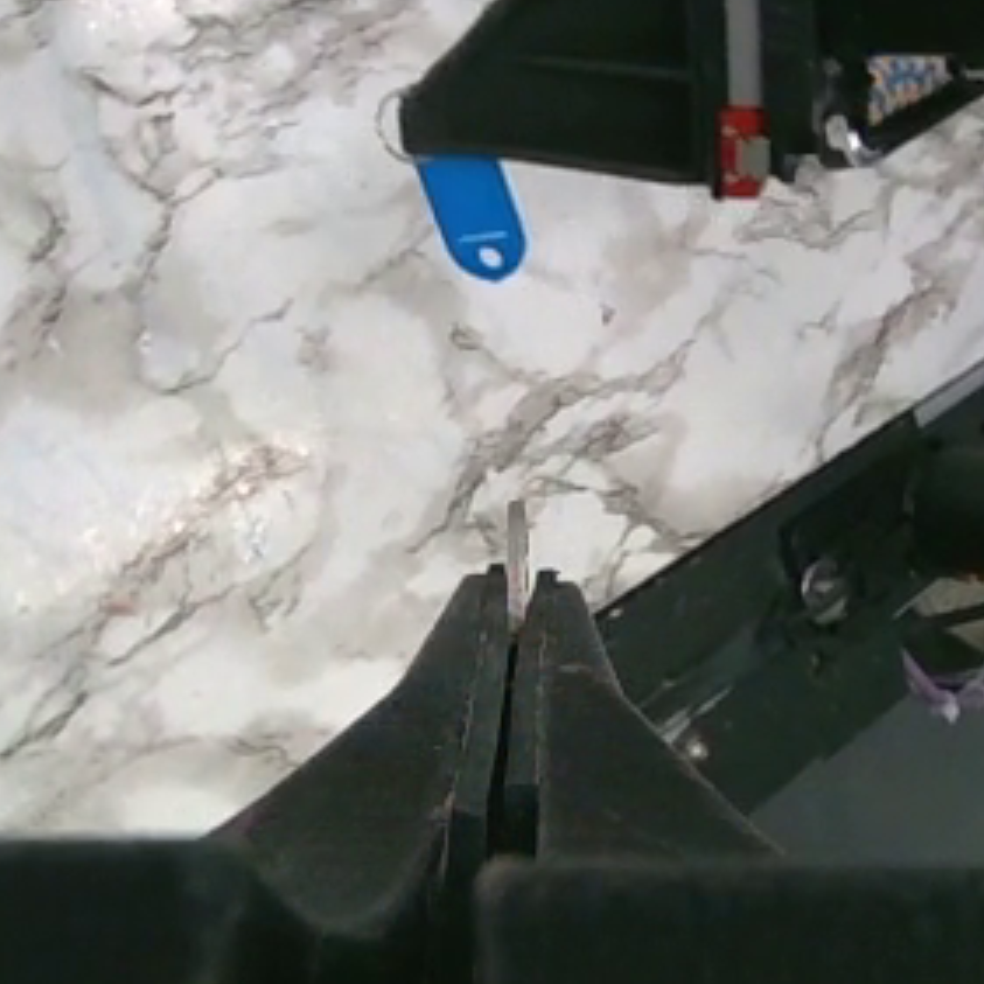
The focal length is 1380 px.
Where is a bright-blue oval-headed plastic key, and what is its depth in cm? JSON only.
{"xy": [470, 194], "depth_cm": 33.7}
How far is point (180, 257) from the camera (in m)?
0.436
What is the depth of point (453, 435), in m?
0.505
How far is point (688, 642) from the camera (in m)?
0.583
